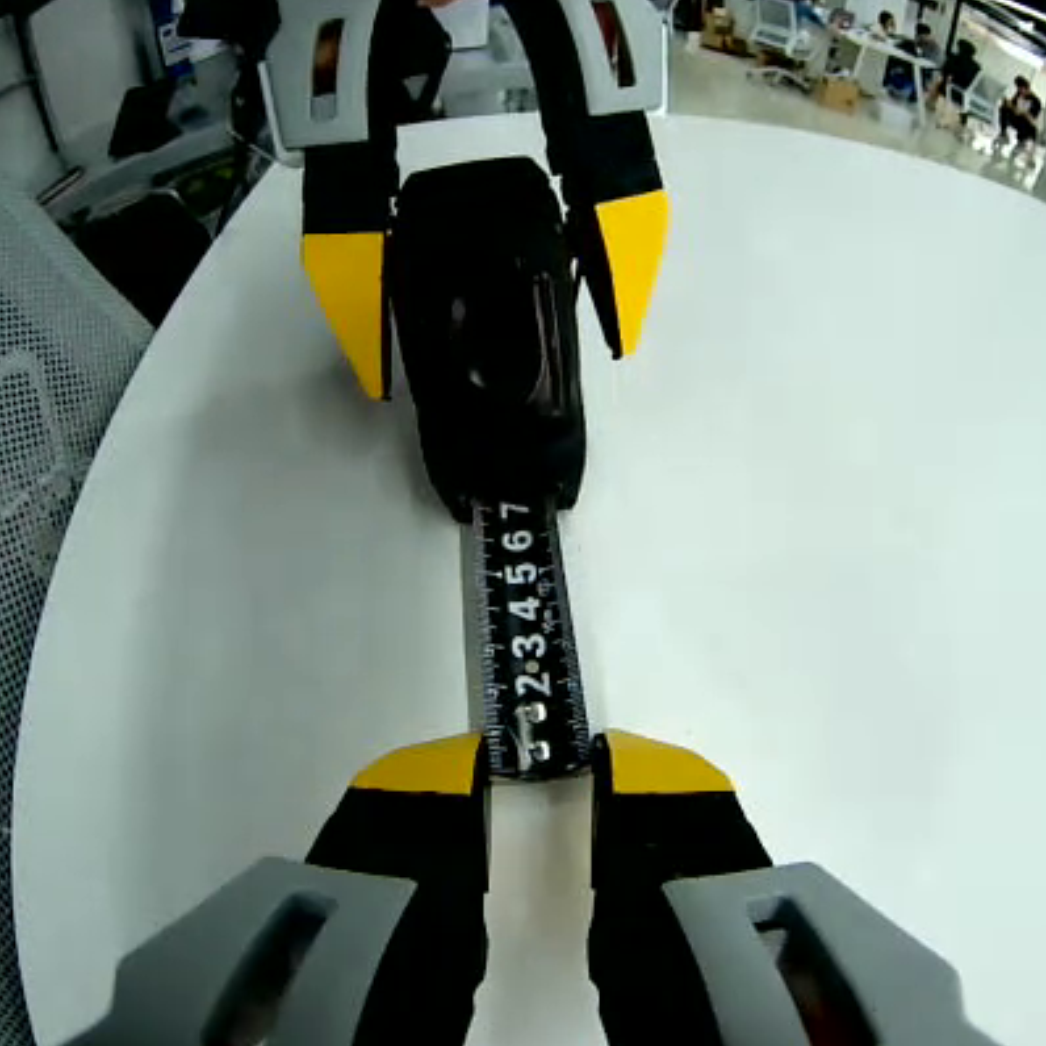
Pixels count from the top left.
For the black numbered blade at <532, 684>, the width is 22 millimetres.
